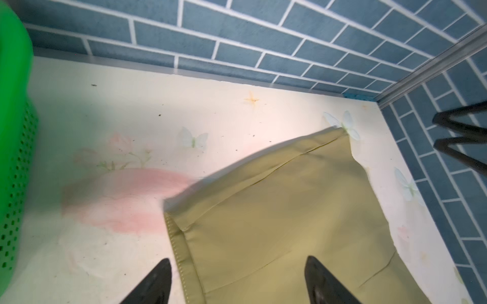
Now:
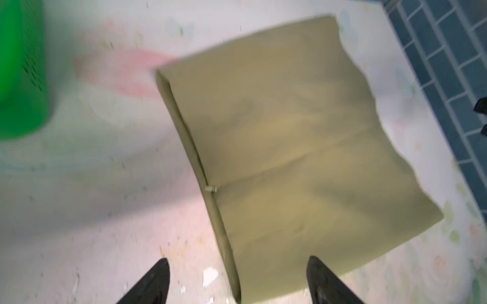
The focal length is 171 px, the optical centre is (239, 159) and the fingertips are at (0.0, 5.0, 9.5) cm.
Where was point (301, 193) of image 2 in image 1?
out of view
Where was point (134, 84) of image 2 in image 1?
[133, 216]
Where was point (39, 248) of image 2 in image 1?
out of view
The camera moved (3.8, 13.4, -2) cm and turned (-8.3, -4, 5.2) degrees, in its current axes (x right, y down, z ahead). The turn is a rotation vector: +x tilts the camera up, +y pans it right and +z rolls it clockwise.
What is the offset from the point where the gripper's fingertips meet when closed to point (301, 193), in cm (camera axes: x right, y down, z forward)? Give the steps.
Same point in image 1: out of view, so can't triangulate
Depth ≈ 25.8 cm
Right of the camera ≈ 9.5 cm
Down from the camera ≈ 4.9 cm
Offset = (right, down, depth) - fingertips = (9.5, 4.9, 25.8) - (0.0, 5.0, 9.5) = (9.5, -0.1, 16.3) cm
Would closing now pinch that exact spot? no
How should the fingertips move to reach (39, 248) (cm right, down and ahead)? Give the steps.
Same point in image 1: out of view, so can't triangulate
Depth ≈ 16.7 cm
Right of the camera ≈ -19.7 cm
Down from the camera ≈ 8.2 cm
Offset = (right, down, depth) - fingertips = (-19.7, 8.2, 16.7) - (0.0, 5.0, 9.5) = (-19.7, 3.2, 7.2) cm
Would closing now pinch that exact spot? no
